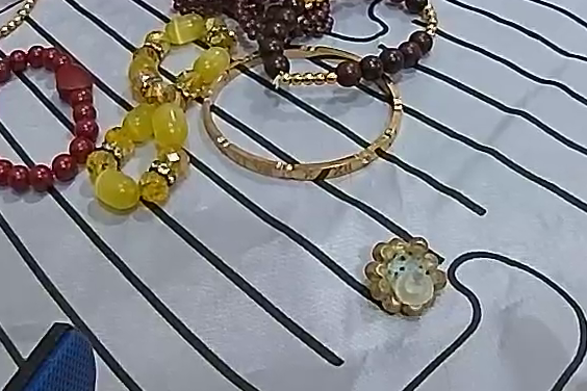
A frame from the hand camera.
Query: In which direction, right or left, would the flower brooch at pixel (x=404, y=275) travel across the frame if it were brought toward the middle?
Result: Left.
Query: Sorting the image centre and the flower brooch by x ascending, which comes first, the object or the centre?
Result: The centre.
